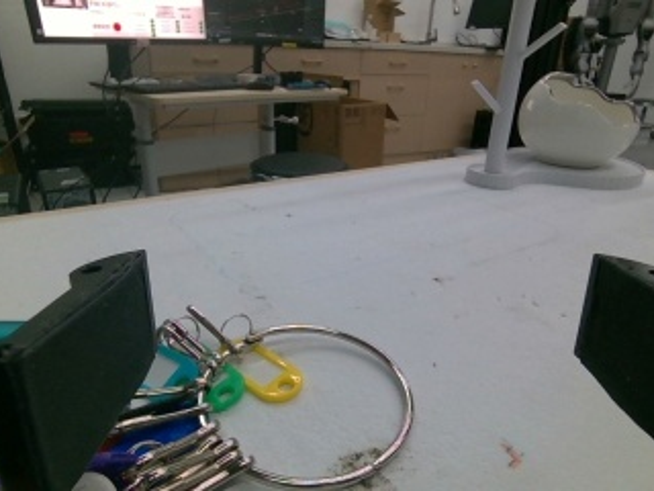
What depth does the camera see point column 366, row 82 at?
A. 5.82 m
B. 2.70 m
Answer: B
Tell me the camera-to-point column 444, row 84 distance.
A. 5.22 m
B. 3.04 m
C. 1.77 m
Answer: B
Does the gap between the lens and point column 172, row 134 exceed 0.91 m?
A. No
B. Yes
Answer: B
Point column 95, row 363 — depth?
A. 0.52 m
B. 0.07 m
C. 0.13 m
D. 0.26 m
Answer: B
